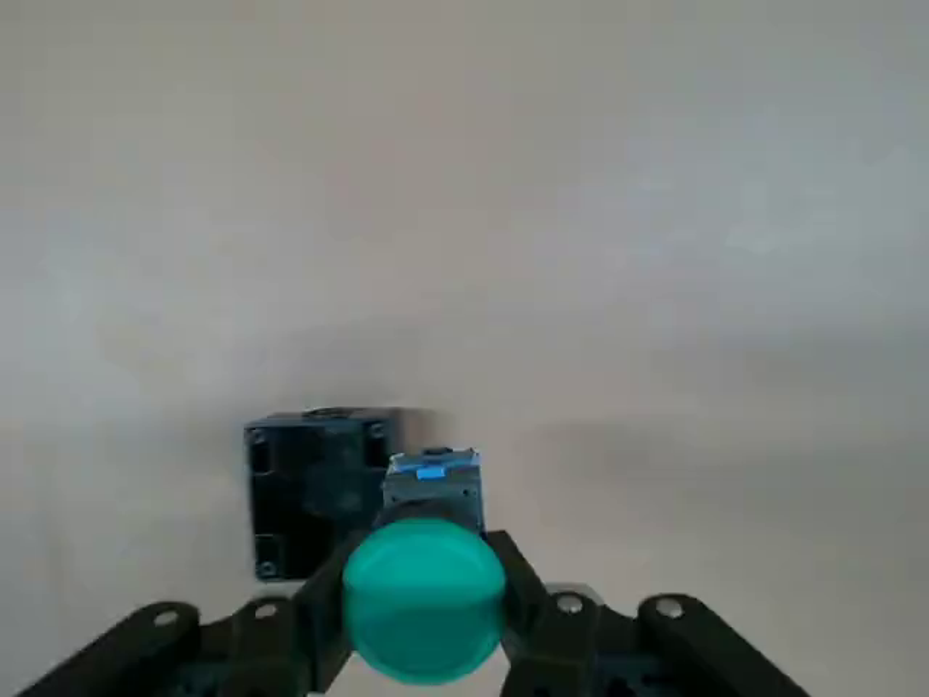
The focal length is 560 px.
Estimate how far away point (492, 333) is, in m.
0.286
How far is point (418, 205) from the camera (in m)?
0.286
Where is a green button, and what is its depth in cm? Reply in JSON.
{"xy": [424, 581], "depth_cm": 12.6}
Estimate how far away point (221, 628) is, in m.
0.104
